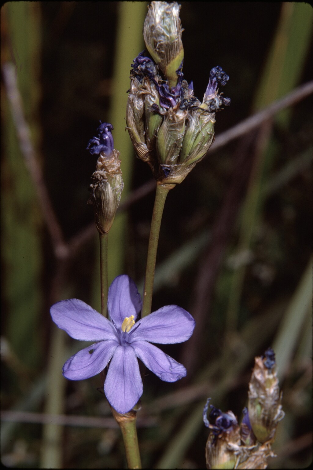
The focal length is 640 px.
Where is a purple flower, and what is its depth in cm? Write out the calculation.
Location: (122, 340)
Edge pixels: (54, 322), (183, 366)
Size in pixels = sqrt((183 - 54)^2 + (366 - 322)^2) = 136 px
Actual size ≈ 3.4 cm
Distance from the camera = focal length * actual size / size in pixels = 640 * 3.4 / 136 = 16.0 cm
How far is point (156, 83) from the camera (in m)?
0.153
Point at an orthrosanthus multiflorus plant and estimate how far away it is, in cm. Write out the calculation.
Location: (169, 159)
Edge pixels: (129, 465), (175, 5)
Size in pixels = sqrt((175 - 129)^2 + (465 - 5)^2) = 462 px
Actual size ≈ 11.3 cm
Distance from the camera = focal length * actual size / size in pixels = 640 * 11.3 / 462 = 15.7 cm
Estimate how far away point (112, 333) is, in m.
0.168
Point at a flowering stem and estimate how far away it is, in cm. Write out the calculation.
Location: (153, 245)
Edge pixels: (144, 315), (162, 184)
Size in pixels = sqrt((162 - 144)^2 + (315 - 184)^2) = 132 px
Actual size ≈ 3.2 cm
Distance from the camera = focal length * actual size / size in pixels = 640 * 3.2 / 132 = 15.5 cm
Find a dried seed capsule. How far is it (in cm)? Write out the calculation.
Location: (105, 179)
Edge pixels: (105, 122), (105, 232)
Size in pixels = 232 - 122 = 110 px
Actual size ≈ 2.7 cm
Distance from the camera = focal length * actual size / size in pixels = 640 * 2.7 / 110 = 15.7 cm
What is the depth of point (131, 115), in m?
0.156
